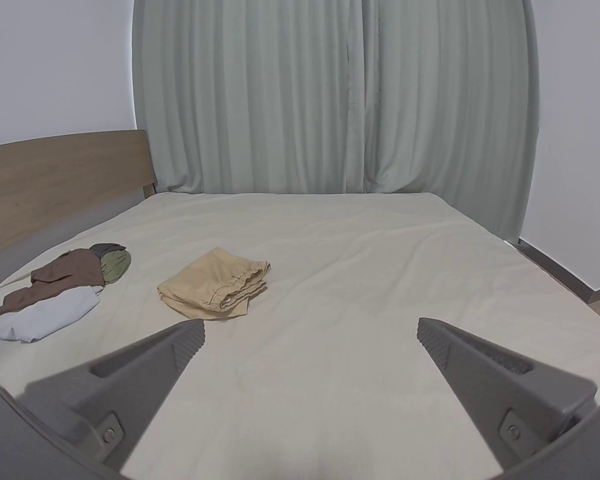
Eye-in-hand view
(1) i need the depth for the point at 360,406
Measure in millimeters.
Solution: 315 millimeters.
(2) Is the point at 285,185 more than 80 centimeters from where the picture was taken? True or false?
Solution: True.
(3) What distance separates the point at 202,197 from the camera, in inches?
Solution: 54.8 inches.
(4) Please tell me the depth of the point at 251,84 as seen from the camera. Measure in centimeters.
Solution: 119.6 centimeters.
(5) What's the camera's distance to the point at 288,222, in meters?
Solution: 1.005 meters.
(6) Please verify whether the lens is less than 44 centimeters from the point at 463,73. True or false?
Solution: False.
